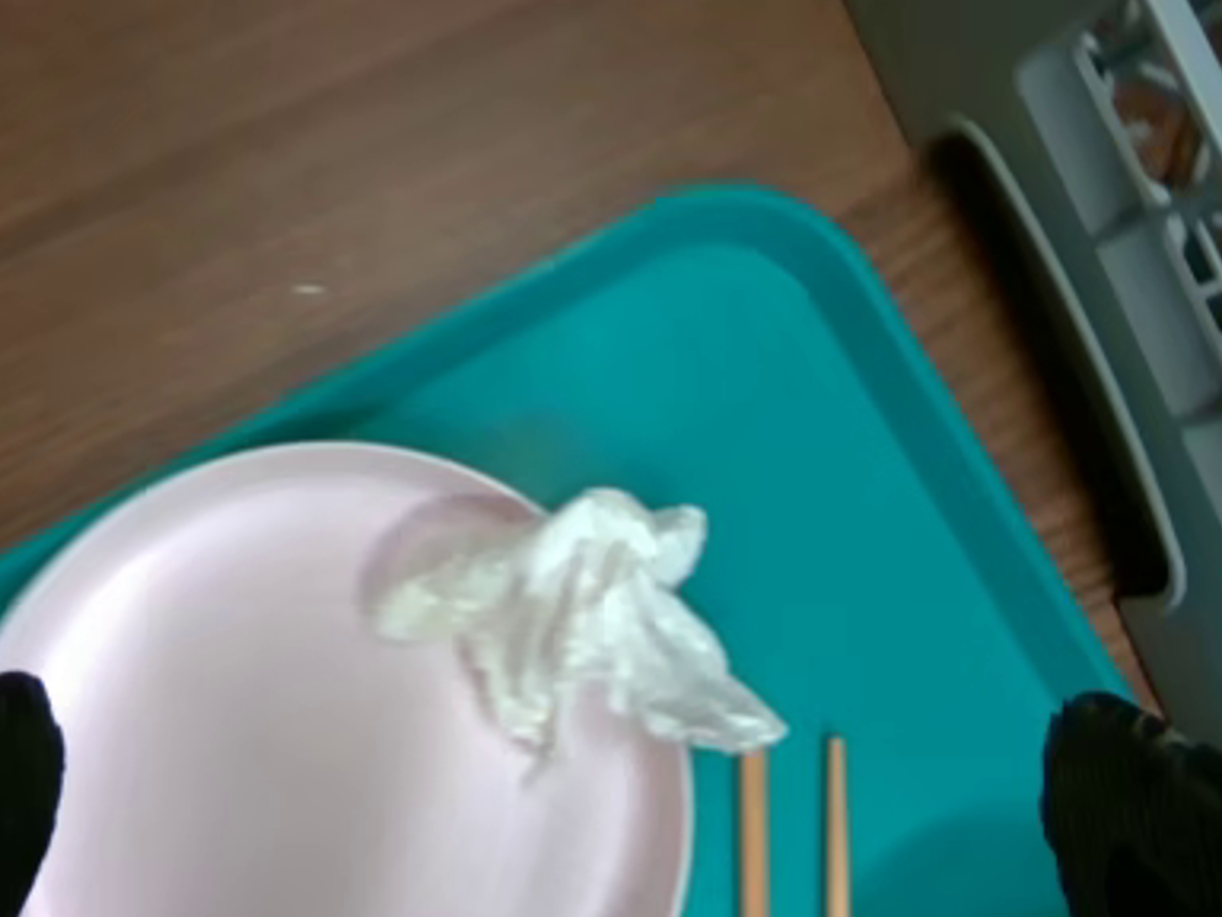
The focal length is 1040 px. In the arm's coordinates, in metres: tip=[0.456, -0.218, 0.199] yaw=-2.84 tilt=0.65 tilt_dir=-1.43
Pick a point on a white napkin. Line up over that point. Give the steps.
White napkin: pixel (548, 590)
Going straight down, the gripper lands at: (469, 619)
Gap right in the image ≈ 0.018 m
Gap up in the image ≈ 0.008 m
Image right, in the arm's axes = (cos(yaw), sin(yaw)) = (cos(-2.84), sin(-2.84)) = (-0.955, -0.297)
Image up, in the arm's axes = (-sin(yaw), cos(yaw)) = (0.297, -0.955)
Move = gap right × image right + gap up × image up = 0.018 × (-0.955, -0.297) + 0.008 × (0.297, -0.955) = (-0.015, -0.013) m
Target = tip + move = (0.456, -0.218) + (-0.015, -0.013) = (0.441, -0.231) m
Length of the move = √((-0.015)² + (-0.013)²) = 0.01985 m
Lined up before the move (within 0.02 m)? 0.01985 < 0.02, so yes
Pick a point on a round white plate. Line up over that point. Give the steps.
Round white plate: pixel (303, 797)
Going straight down, the gripper lands at: (469, 619)
Gap right in the image ≈ -0.042 m
Gap up in the image ≈ -0.049 m
Image right, in the arm's axes = (cos(yaw), sin(yaw)) = (cos(-2.84), sin(-2.84)) = (-0.955, -0.297)
Image up, in the arm's axes = (-sin(yaw), cos(yaw)) = (0.297, -0.955)
Move = gap right × image right + gap up × image up = -0.042 × (-0.955, -0.297) + (-0.049) × (0.297, -0.955) = (0.026, 0.059) m
Target = tip + move = (0.456, -0.218) + (0.026, 0.059) = (0.482, -0.159) m
Length of the move = √(0.026² + 0.059²) = 0.064 m
Lined up before the move (within 0.02 m)? 0.064 ≥ 0.02, so no
